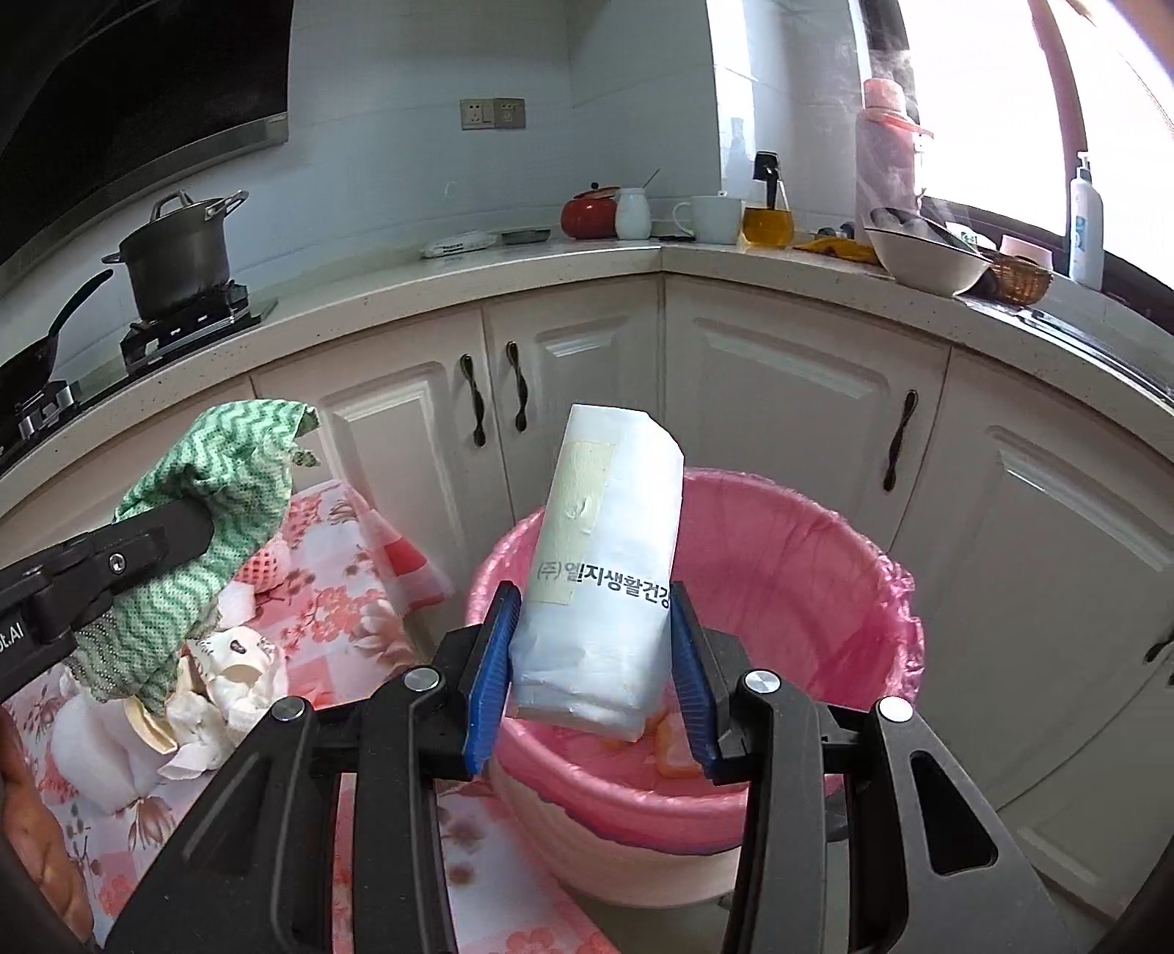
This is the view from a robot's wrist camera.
Query: To retreat from the pink-lined trash bin at (x=844, y=558), should a gripper at the image's centre head right or left in the picture? Return JSON.
Result: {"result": "left"}
Query: If the robot turns its camera a little to the right, does the pink-lined trash bin at (x=844, y=558) move toward the middle of the view? Return JSON.
Result: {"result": "yes"}
